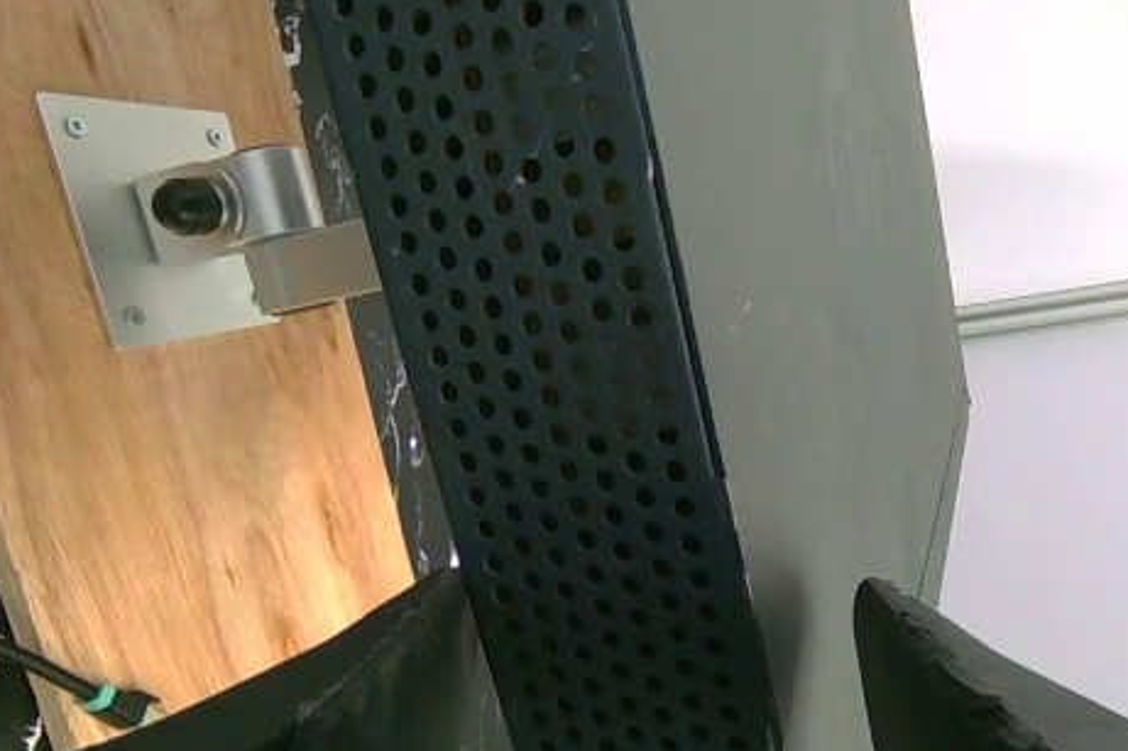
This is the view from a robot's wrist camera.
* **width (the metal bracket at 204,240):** 9 centimetres.
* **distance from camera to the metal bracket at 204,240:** 39 centimetres.
